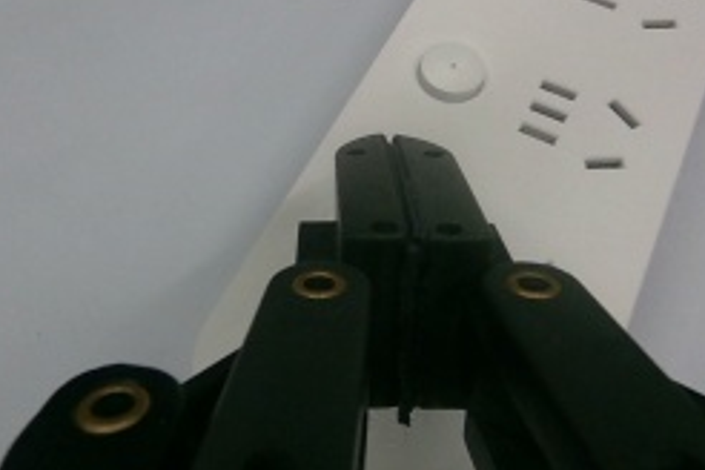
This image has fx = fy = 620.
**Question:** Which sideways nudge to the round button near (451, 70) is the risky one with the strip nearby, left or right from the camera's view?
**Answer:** right

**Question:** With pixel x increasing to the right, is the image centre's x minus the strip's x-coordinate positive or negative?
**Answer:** negative

